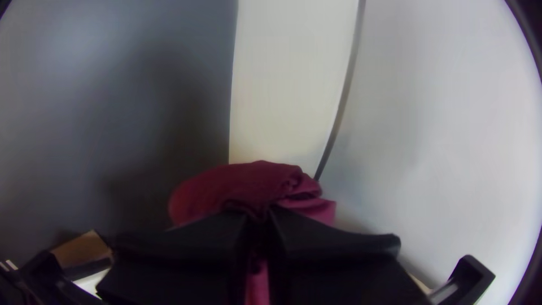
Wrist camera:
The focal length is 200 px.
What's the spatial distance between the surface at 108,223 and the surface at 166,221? Just about 363 millimetres.
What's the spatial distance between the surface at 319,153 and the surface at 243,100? Just about 472 millimetres.
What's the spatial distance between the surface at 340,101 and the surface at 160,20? Just about 708 millimetres.
